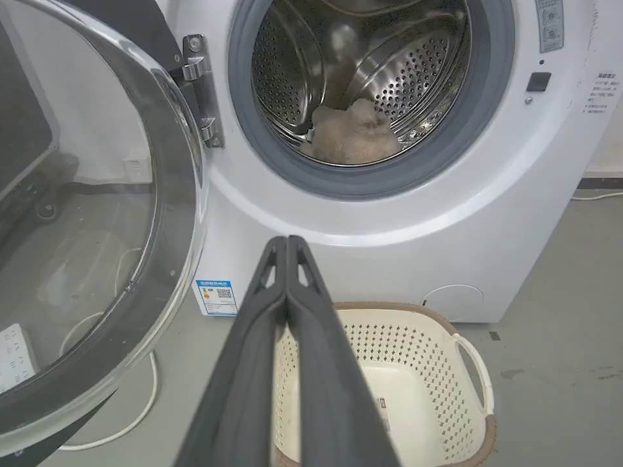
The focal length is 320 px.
Tell me the distance from the viewpoint to the surface at (276, 63). (in centimetres) Answer in a sentence.
The picture puts the surface at (276, 63) at a depth of 70.8 cm.
What's the camera depth reading for the perforated basket located at (429, 343), in centimetres? Answer in a sentence.
The scene depth at the perforated basket located at (429, 343) is 54.2 cm.
What is the distance between the camera and the surface at (307, 95), in centimetres? Answer in a sentence.
The surface at (307, 95) sits 75.9 cm from the camera.
Kindly provide the distance between the perforated basket located at (429, 343) and the surface at (577, 303). (in centimetres) Answer in a sentence.
The surface at (577, 303) lies at a distance from the perforated basket located at (429, 343) of about 43.3 cm.
Camera distance of the surface at (489, 181), in centimetres? Answer in a sentence.
From the lens, the surface at (489, 181) is about 46.4 cm away.
What's the z-distance of the surface at (239, 270) from the camera, in centimetres? Answer in a sentence.
The estimated depth of the surface at (239, 270) from the camera is 57.3 cm.
Length of the straight line joining the surface at (239, 270) and the surface at (545, 109), in centimetres? Answer in a sentence.
The Euclidean distance from the surface at (239, 270) to the surface at (545, 109) measures 51.1 cm.
